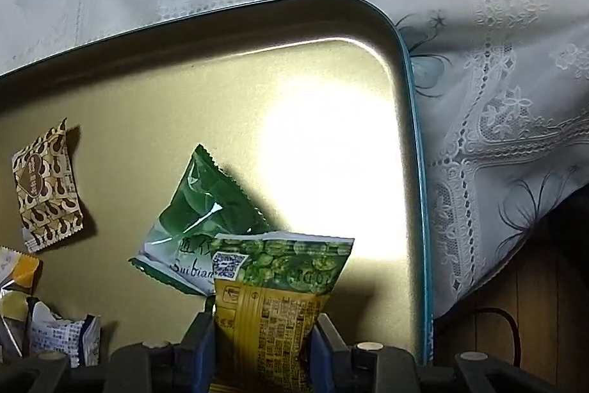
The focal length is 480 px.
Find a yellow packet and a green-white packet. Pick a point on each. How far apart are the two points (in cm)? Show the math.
Yellow packet: pixel (5, 284), depth ≈ 26.6 cm
Green-white packet: pixel (208, 206), depth ≈ 21.3 cm
Difference in the image plane ≈ 14.6 cm
Depth difference = 26.6 − 21.3 = 5.3 cm
Total distance = √(difference in the image plane² + depth difference²) = √(14.6² + 5.3²) = 15.5 cm
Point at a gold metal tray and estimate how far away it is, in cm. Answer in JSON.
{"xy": [297, 90], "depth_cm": 23.4}
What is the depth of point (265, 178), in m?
0.24
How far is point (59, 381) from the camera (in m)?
0.08
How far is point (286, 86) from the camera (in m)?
0.24
